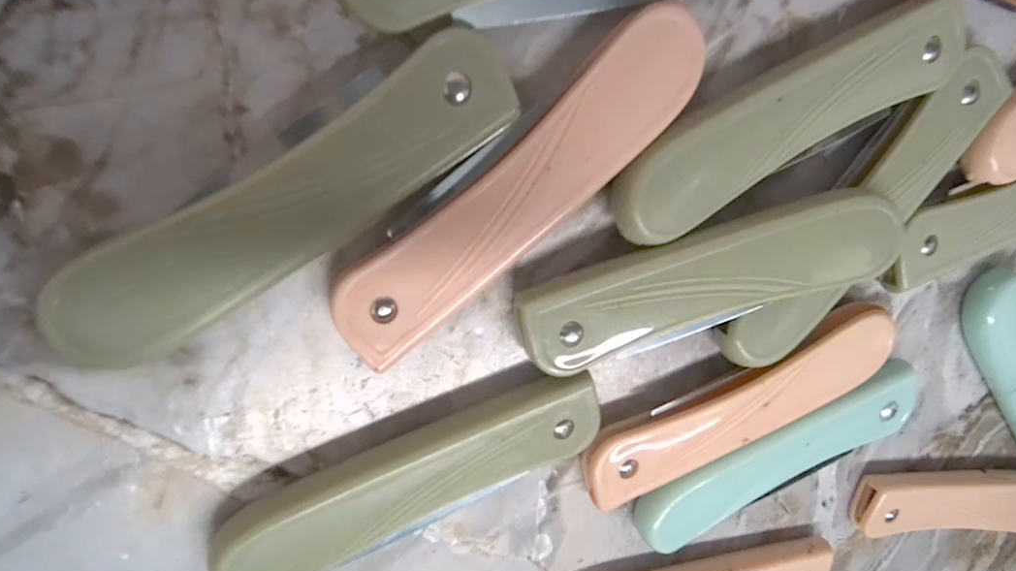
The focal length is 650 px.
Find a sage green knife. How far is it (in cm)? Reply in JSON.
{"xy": [653, 296], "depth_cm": 15.5}
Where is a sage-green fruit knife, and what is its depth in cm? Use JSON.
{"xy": [382, 493], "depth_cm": 15.2}
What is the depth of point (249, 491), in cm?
15.2
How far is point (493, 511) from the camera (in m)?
0.177
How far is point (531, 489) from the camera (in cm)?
17.9
